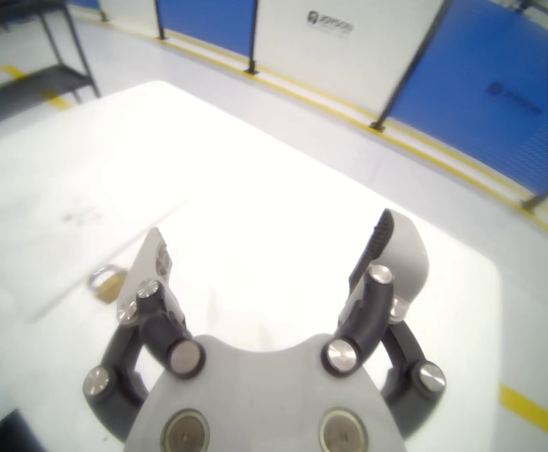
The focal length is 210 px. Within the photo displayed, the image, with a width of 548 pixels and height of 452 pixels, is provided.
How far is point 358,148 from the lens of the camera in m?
1.61

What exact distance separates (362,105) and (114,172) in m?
2.07

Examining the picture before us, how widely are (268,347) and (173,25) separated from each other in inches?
124.91

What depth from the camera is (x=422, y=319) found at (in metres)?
0.31

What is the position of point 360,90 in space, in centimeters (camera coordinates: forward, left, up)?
(178.8, -76.1, 111.8)

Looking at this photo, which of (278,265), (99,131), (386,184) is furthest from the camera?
(386,184)

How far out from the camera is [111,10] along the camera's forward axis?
2.30 metres

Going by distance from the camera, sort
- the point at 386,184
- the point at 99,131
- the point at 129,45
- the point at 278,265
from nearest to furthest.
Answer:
the point at 278,265, the point at 99,131, the point at 386,184, the point at 129,45

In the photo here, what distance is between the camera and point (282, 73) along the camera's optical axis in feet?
6.72

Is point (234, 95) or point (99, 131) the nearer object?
point (99, 131)

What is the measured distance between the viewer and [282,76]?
2067mm

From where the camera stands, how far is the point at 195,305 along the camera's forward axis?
273mm

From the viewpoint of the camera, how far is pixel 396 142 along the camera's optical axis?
67.85 inches

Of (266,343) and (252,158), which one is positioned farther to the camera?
(252,158)

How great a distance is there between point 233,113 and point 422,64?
58.36 inches

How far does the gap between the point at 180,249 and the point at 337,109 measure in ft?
6.66

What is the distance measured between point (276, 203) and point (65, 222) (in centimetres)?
35.3

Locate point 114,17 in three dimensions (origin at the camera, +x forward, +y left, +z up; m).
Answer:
(2.376, 2.086, 2.585)

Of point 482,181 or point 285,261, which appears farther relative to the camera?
point 482,181

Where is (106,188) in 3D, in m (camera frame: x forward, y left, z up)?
(0.356, 0.301, 0.050)

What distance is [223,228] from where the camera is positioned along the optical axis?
1.139 ft

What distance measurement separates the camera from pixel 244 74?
2.08 m

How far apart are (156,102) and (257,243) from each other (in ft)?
1.61
